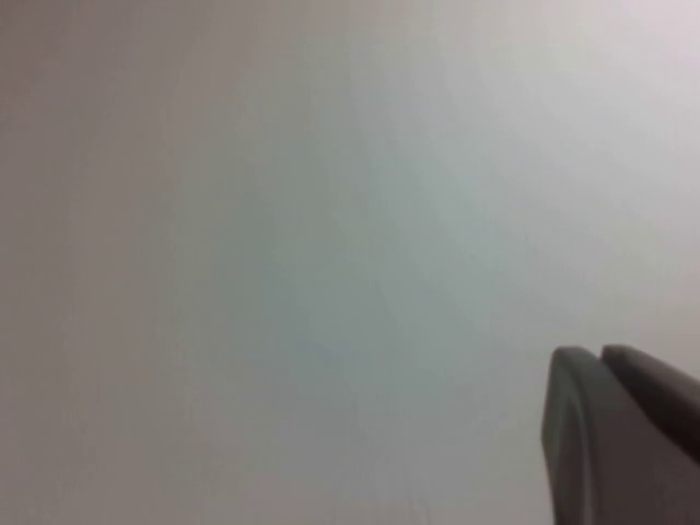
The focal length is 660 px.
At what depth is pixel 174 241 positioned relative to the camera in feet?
2.803

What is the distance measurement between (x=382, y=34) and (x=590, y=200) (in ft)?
1.115

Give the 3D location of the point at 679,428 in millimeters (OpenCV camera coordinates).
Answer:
(35, 16, 69)

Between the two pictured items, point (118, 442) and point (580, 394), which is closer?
point (580, 394)

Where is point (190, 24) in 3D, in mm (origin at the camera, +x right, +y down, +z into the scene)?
(-193, -316, 856)

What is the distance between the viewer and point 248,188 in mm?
855

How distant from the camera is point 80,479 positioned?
2.773 ft

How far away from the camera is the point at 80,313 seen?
854mm

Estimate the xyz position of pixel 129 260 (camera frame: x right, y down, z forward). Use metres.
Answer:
(-0.273, -0.012, 0.855)

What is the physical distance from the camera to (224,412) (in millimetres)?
848

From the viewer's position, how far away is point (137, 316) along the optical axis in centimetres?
85.2

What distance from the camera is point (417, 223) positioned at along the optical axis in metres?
0.850

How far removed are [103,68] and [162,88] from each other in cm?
8.0

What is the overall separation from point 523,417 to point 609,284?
19.9cm

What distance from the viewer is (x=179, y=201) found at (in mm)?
856

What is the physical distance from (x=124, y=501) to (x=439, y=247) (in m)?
0.514

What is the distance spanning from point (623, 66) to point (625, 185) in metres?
0.152

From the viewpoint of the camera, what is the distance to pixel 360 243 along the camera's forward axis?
0.851 metres

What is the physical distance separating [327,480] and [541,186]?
465mm

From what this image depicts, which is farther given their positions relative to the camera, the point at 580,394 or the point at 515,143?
the point at 515,143

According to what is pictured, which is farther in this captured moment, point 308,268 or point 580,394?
point 308,268
